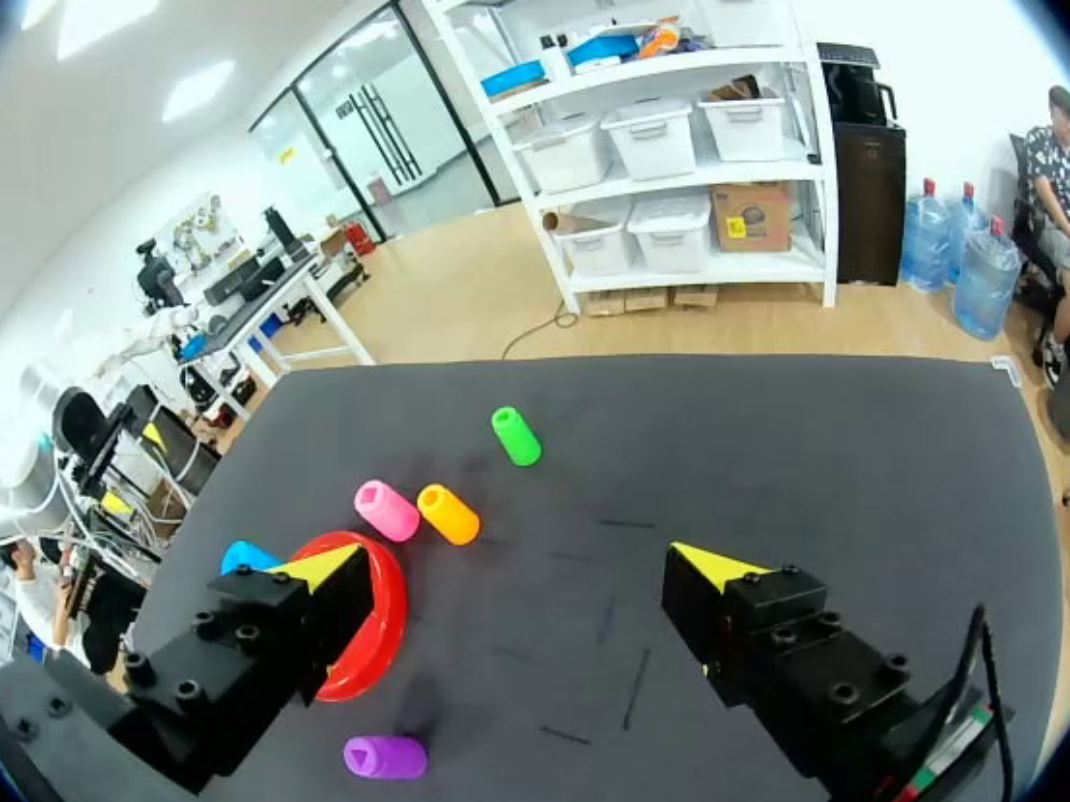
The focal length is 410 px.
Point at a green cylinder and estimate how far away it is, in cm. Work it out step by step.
Position in the image: (518, 439)
Endpoints: (499, 408), (532, 463)
Size in pixels = √((532 − 499)² + (463 − 408)²) = 64 px
Physical size ≈ 5.7 cm
Distance from the camera = focal length × physical size ÷ size in pixels = 410 × 5.7 ÷ 64 = 36.5 cm
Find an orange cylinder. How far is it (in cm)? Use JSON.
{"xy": [441, 507], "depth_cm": 30.4}
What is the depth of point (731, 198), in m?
1.20
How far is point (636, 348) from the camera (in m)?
1.48
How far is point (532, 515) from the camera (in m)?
0.33
